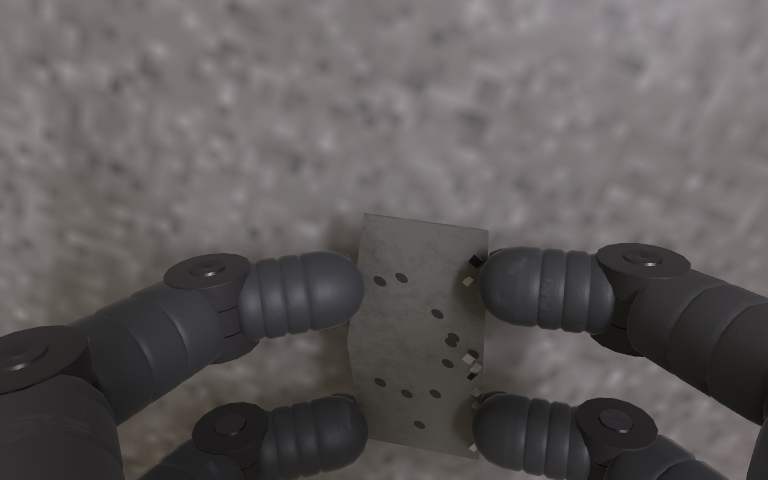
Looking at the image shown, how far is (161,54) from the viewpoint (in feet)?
0.396

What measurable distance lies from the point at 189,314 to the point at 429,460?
0.099m

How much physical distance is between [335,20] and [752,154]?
0.328 feet

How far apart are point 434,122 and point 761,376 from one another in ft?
0.259

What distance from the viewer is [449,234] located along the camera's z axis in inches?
4.45

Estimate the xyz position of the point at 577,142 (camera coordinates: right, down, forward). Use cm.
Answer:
(4.5, -2.3, 12.5)

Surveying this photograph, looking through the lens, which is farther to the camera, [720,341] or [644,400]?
[644,400]

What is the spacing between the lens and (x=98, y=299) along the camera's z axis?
0.144 meters

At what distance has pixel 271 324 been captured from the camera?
4.01 inches

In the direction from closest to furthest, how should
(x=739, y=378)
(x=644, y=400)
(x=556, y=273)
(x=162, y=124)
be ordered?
(x=739, y=378) → (x=556, y=273) → (x=162, y=124) → (x=644, y=400)

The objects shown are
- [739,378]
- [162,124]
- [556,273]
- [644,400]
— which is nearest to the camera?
[739,378]

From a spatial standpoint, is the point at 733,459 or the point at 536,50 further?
the point at 733,459

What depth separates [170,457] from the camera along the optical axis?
108 millimetres

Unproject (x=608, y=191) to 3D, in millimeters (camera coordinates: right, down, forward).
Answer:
(54, -12, 129)

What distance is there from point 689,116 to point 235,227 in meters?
0.110

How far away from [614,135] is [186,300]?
99mm

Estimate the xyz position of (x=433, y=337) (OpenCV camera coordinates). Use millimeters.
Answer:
(11, 22, 122)

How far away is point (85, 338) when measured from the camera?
0.080 meters

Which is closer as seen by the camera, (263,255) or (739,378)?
(739,378)

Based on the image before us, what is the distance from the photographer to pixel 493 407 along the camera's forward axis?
4.72 inches

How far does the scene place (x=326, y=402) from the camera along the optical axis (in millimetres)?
123

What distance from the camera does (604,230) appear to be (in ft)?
0.436
